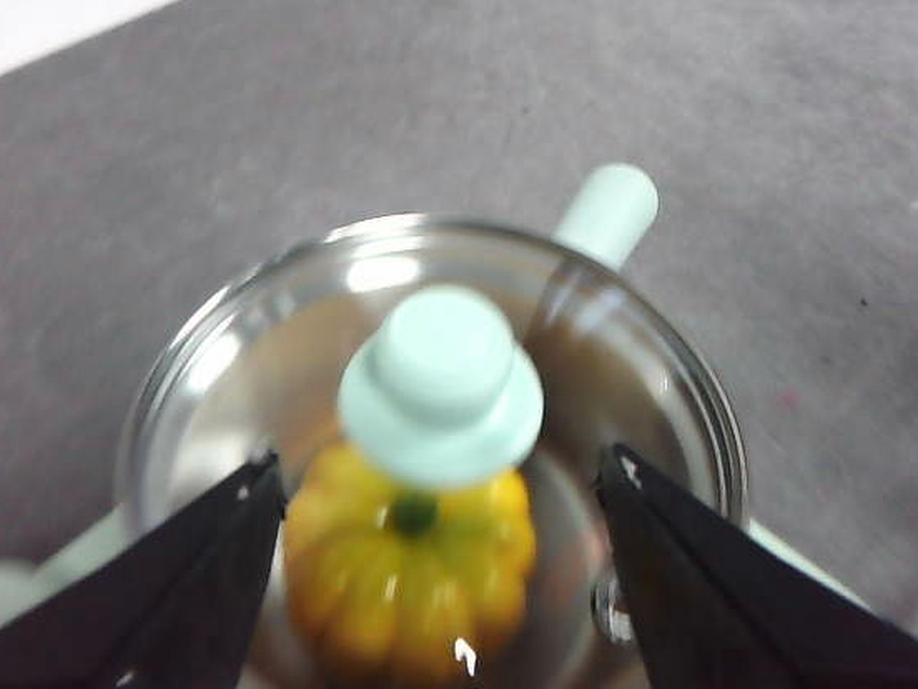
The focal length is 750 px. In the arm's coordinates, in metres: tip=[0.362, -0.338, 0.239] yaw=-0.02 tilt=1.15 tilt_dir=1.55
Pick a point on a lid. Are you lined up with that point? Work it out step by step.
Lid: at (441, 390)
Spot straight below the gripper: (452, 679)
Offset right in the image ≈ -0.002 m
Offset up in the image ≈ 0.035 m
Image right, in the arm's axes = (cos(yaw), sin(yaw)) = (cos(-0.02), sin(-0.02)) = (1.000, -0.020)
Image up, in the arm's axes = (-sin(yaw), cos(yaw)) = (0.020, 1.000)
Move = offset right · image right + offset up · image up = -0.002 · (1.000, -0.020) + 0.035 · (0.020, 1.000) = (-0.001, 0.035) m
New position = tip + move = (0.362, -0.338) + (-0.001, 0.035) = (0.361, -0.303) m
Length of the move = √((-0.001)² + 0.035²) = 0.035 m
Lined up (within 0.02 m)? 0.035 ≥ 0.02, so no
